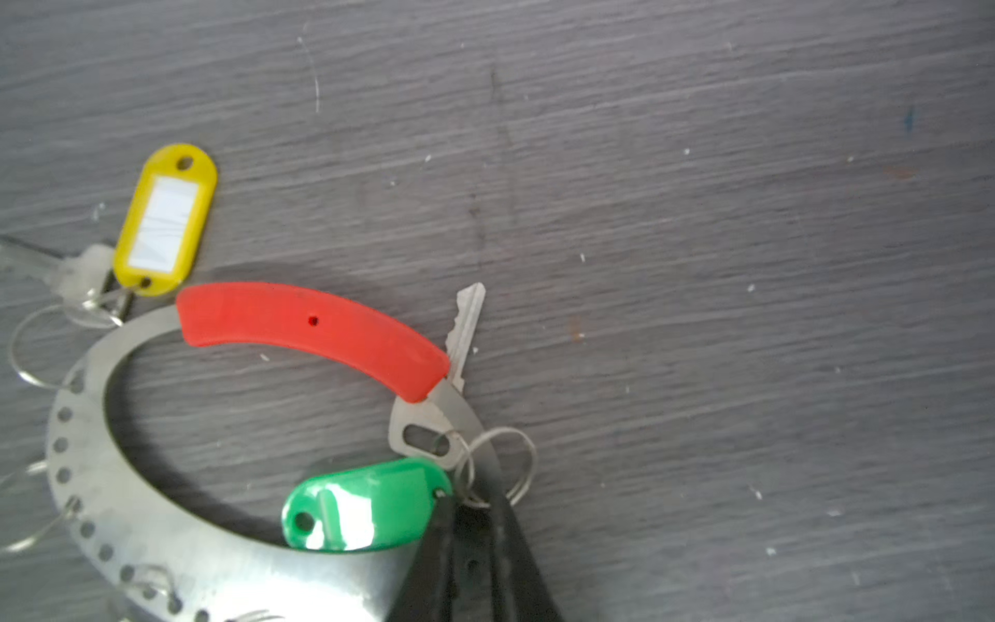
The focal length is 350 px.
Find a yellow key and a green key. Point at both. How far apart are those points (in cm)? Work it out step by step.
Yellow key: at (171, 203), depth: about 11.2 cm
Green key: at (364, 508), depth: about 9.7 cm
Offset in the image plane: about 10.7 cm
Depth offset = 11.2 - 9.7 = 1.5 cm
Total distance = sqrt(offset in the image plane^2 + depth offset^2) = sqrt(10.7^2 + 1.5^2) = 10.8 cm
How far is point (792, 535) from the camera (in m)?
0.100
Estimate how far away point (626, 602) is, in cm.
9.9
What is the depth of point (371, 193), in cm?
11.7
